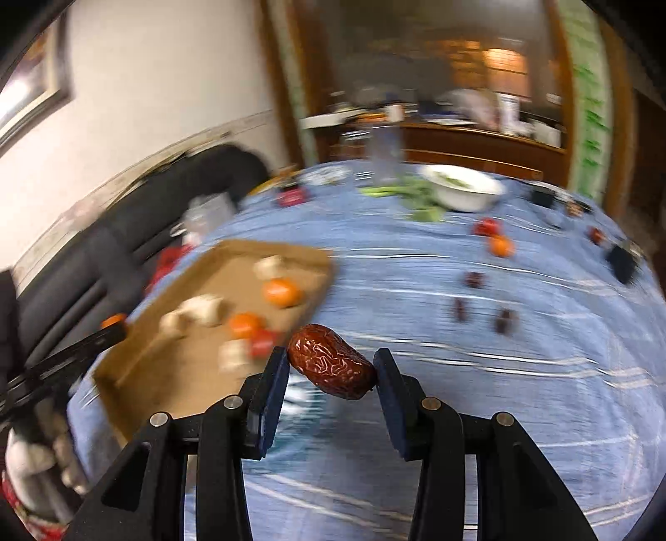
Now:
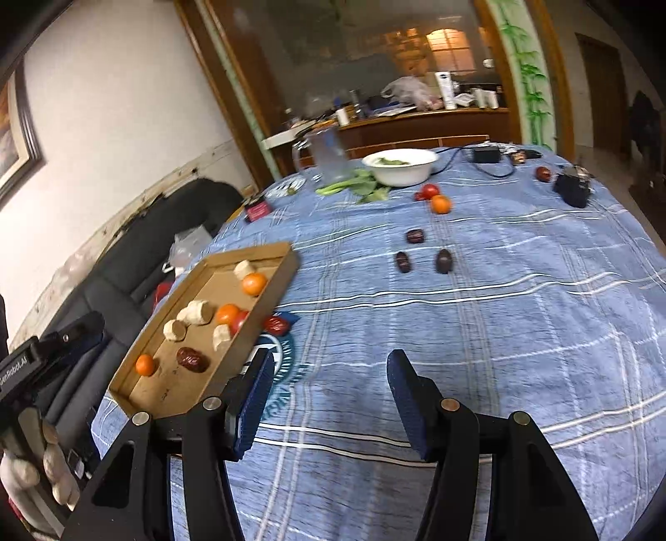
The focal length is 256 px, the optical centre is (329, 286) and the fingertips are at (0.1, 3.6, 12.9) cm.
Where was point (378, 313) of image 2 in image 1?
[425, 369]
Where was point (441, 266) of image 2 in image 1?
[497, 325]
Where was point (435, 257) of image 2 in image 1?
[492, 312]
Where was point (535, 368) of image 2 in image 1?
[564, 460]
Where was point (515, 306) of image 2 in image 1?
[560, 389]
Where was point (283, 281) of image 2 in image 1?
[316, 296]
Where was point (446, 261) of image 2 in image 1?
[502, 321]
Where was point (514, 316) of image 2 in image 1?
[557, 401]
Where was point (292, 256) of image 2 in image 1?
[329, 266]
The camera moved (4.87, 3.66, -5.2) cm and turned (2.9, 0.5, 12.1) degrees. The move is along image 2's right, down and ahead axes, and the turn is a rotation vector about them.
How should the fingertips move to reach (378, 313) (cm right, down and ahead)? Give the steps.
Same point in image 1: (425, 369)
Lens distortion: too large to triangulate
Estimated depth ≈ 25.4 cm
Right of the camera = (x − centre x) × depth ÷ focal length = (378 − 329) × 25.4 ÷ 256 = 4.9 cm
Down from the camera = (y − centre y) × depth ÷ focal length = (313 − 286) × 25.4 ÷ 256 = 2.7 cm
From the fingertips = (right, down, depth) − fingertips = (4.9, 2.7, 25.4) − (0.1, 3.6, 12.9) = (4.8, -0.9, 12.5) cm
Between the fingers? no
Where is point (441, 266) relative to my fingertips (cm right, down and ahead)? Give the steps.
Same point in image 1: (497, 325)
Lens distortion: too large to triangulate
Estimated depth ≈ 26.1 cm
Right of the camera ≈ 12.3 cm
Down from the camera ≈ -2.2 cm
From the fingertips = (right, down, depth) − fingertips = (12.3, -2.2, 26.1) − (0.1, 3.6, 12.9) = (12.2, -5.8, 13.2) cm
Between the fingers? no
